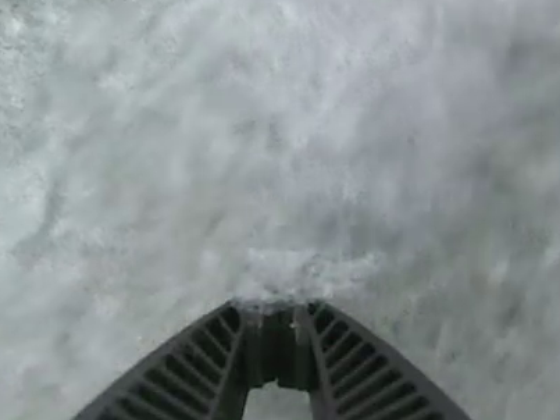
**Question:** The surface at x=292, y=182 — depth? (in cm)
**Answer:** 14.7

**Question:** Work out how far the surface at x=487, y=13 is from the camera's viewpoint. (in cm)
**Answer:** 15.7

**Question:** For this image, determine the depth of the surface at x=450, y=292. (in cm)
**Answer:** 14.7

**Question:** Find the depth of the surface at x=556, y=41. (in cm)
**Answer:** 15.7

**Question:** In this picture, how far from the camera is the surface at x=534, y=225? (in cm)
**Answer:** 15.1

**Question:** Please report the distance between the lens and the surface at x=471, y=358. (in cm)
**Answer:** 14.5

